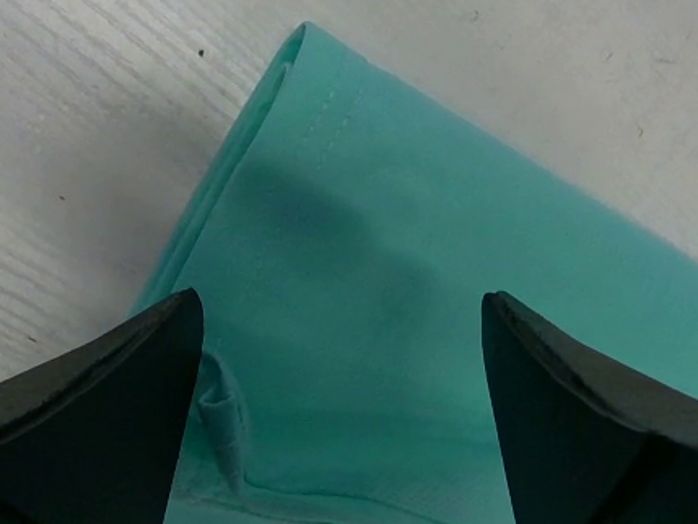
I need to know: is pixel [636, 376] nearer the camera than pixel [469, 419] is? yes
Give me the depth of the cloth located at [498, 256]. 193 mm
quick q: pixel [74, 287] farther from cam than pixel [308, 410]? no
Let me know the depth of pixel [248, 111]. 163 mm
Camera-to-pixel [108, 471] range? 98 mm
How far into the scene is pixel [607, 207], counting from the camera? 200 mm
